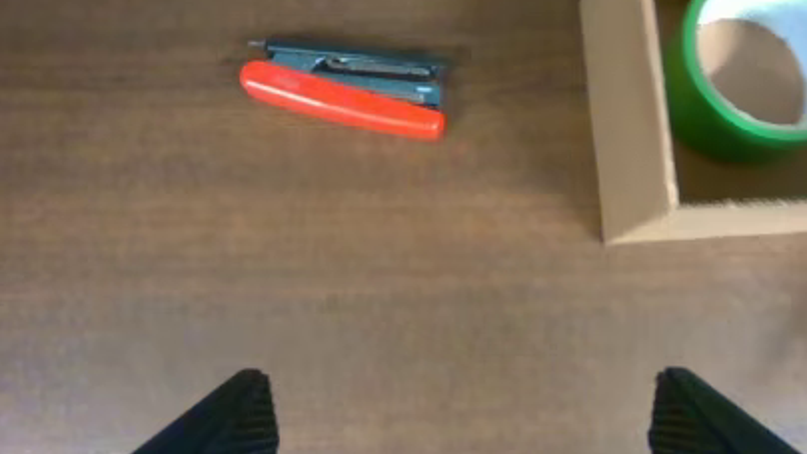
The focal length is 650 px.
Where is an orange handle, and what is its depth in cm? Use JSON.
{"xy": [286, 89], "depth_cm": 31.8}
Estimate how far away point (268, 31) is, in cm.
34.7
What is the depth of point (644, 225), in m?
0.26
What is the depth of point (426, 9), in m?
0.35
